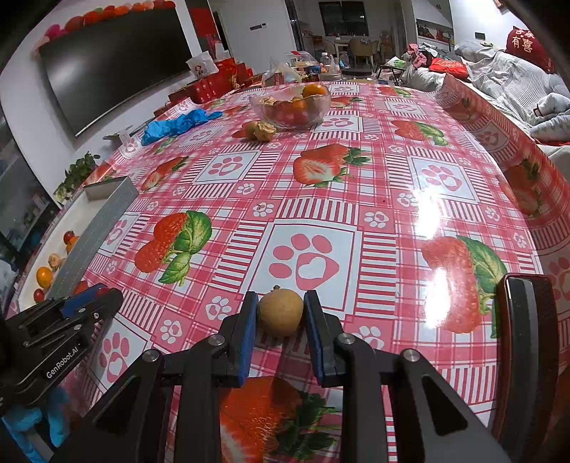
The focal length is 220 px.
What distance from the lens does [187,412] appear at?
0.044 meters

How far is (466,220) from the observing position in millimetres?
138

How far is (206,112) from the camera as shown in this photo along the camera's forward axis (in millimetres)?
499

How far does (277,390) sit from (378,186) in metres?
0.183

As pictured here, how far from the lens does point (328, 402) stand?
9.1 cm

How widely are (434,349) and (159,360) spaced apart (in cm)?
13.8

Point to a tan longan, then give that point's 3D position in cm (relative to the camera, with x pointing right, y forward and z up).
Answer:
(280,312), at (0.0, 10.7, -3.5)

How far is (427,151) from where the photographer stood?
208 mm

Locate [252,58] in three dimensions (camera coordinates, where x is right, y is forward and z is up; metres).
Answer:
(-0.536, 3.193, 3.683)

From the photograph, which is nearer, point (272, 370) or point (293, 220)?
point (272, 370)

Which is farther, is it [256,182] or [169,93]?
[169,93]

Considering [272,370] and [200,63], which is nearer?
[272,370]

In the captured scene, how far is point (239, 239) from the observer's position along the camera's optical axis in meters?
0.176

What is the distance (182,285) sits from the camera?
0.158 m

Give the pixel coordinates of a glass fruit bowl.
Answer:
[290,106]

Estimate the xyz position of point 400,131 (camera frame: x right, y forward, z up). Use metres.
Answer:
(0.171, 0.245, 0.157)

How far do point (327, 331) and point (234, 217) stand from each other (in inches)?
5.48

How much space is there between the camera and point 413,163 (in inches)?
7.74

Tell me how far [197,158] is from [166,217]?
0.128 meters
